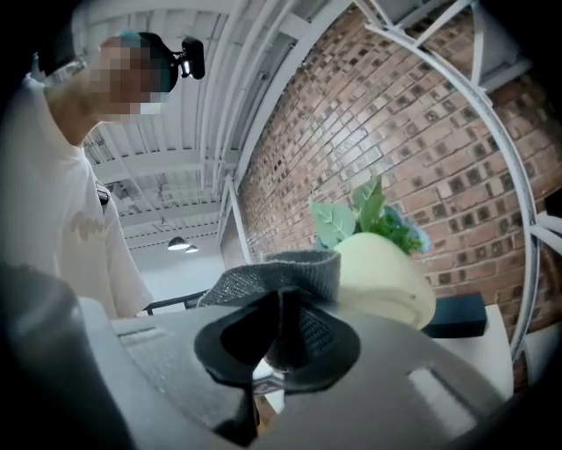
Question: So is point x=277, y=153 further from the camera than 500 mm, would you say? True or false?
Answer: True

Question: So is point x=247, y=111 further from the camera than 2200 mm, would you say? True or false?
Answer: False

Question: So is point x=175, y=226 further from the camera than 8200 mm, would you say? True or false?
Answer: False

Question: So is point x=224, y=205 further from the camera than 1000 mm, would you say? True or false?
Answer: True

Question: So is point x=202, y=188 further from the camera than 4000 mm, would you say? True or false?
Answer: False

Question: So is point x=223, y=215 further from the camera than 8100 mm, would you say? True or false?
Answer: False

